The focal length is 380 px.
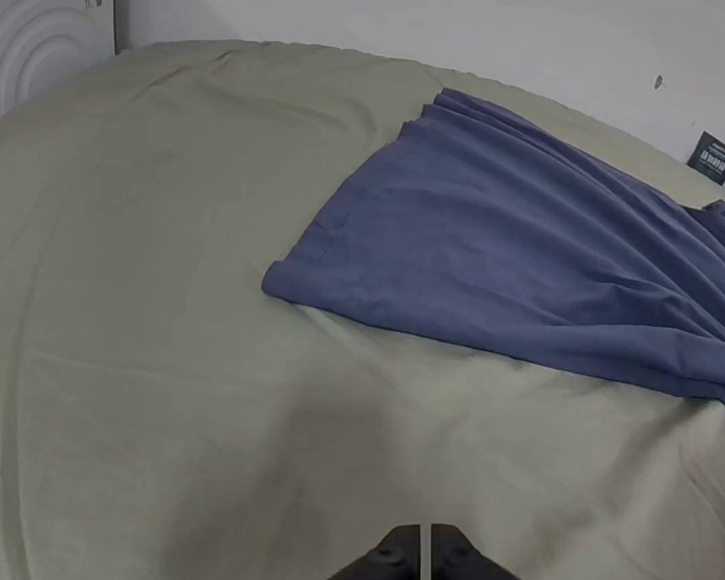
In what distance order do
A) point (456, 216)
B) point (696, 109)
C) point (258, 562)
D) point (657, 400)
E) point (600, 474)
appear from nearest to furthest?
point (258, 562) < point (600, 474) < point (657, 400) < point (456, 216) < point (696, 109)

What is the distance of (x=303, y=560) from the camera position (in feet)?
0.398

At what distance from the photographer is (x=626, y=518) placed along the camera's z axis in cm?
13.4

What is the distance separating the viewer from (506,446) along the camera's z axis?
6.35 inches

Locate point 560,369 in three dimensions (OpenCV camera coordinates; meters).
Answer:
(0.113, 0.043, 0.197)

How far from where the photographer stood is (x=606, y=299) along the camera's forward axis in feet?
0.774

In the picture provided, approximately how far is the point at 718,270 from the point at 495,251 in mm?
293

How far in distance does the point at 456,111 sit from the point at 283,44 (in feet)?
2.089

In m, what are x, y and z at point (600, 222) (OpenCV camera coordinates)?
(0.222, -0.074, 0.319)

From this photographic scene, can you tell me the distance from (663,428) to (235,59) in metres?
0.852

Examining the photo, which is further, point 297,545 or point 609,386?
point 609,386

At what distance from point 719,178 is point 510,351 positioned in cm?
134.7

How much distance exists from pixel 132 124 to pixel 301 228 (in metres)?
0.319

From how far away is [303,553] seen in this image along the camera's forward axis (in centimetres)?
12.3

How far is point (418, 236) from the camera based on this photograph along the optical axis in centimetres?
26.5

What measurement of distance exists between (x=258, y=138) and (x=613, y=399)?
37.4cm

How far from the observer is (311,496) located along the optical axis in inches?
5.51

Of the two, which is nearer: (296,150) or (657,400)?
(657,400)

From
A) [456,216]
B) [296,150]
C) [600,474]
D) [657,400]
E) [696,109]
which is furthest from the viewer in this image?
[696,109]

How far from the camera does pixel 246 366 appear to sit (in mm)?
181

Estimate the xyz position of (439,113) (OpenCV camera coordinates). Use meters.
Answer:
(0.087, -0.222, 0.444)

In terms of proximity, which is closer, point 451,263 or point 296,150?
point 451,263

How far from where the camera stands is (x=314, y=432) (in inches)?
6.31
